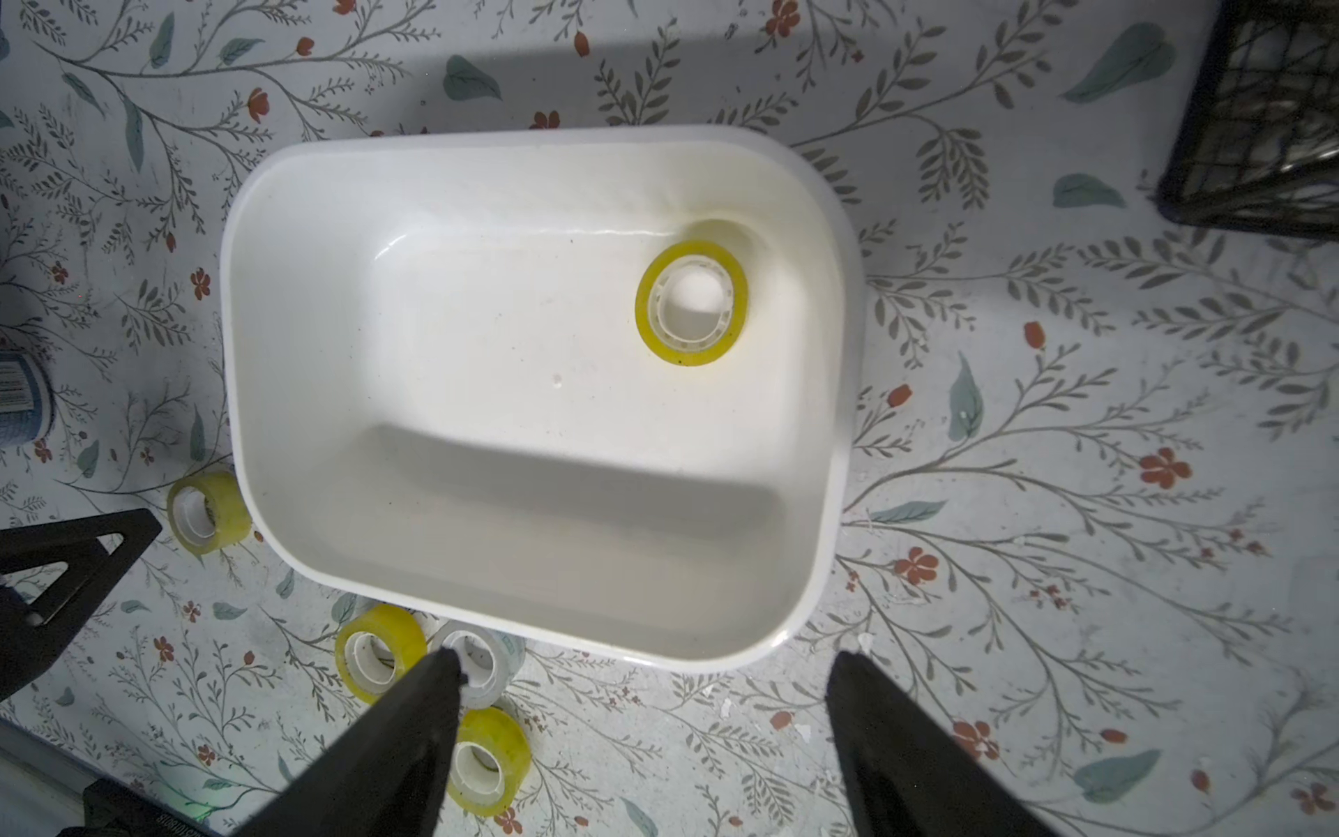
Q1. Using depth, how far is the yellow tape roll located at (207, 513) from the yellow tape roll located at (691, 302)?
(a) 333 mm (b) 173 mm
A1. (a)

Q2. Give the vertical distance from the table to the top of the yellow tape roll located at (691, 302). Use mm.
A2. 20 mm

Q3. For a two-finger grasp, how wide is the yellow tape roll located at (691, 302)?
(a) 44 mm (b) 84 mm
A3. (a)

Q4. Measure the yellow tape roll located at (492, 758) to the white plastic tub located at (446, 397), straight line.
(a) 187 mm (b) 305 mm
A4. (a)

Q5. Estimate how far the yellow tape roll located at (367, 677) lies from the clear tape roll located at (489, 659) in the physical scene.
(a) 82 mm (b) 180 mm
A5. (a)

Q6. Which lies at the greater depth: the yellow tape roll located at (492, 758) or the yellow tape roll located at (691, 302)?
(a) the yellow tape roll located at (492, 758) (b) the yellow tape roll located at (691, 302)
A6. (a)

